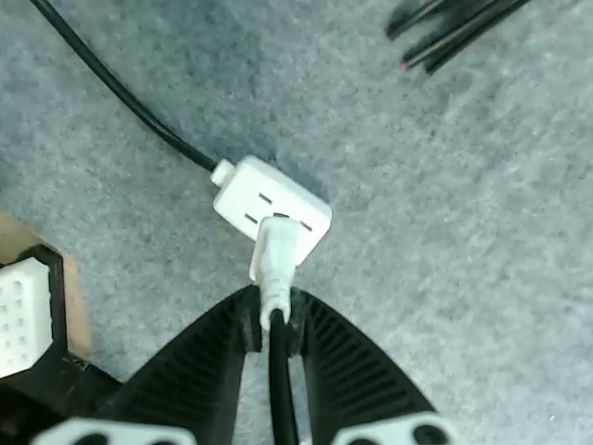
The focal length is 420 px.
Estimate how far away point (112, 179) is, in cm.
20.0
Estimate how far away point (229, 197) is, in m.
0.184
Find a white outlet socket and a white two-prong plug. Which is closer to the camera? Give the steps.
White outlet socket: at (271, 207), depth ≈ 18.4 cm
White two-prong plug: at (276, 248), depth ≈ 13.3 cm
Comparison: 13.3 < 18.4
Closer to the camera: white two-prong plug
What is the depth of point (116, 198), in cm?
20.3
